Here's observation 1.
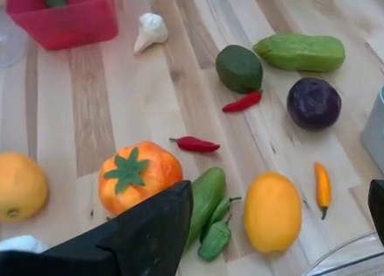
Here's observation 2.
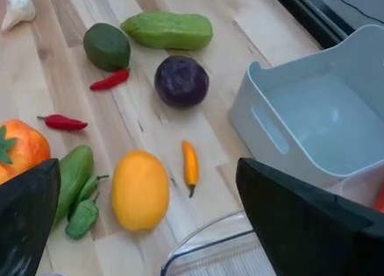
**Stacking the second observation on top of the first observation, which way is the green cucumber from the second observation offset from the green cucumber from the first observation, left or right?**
left

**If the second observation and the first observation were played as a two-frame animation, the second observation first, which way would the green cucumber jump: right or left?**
right

